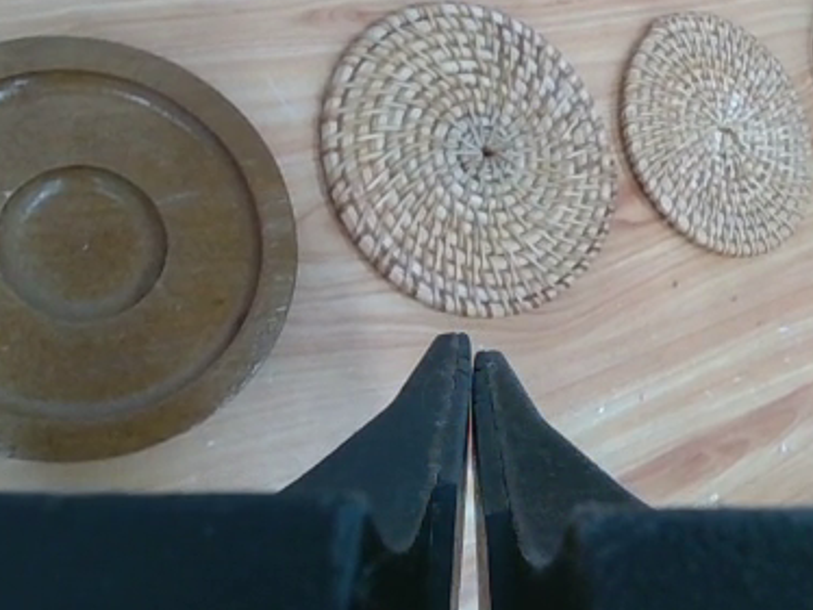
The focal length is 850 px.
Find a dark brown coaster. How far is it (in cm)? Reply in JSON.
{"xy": [59, 224], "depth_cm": 21.5}
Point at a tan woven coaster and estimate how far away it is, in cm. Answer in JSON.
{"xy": [470, 172], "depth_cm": 27.5}
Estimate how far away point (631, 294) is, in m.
0.302
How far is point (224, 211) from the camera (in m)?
0.232
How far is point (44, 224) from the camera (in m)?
0.213
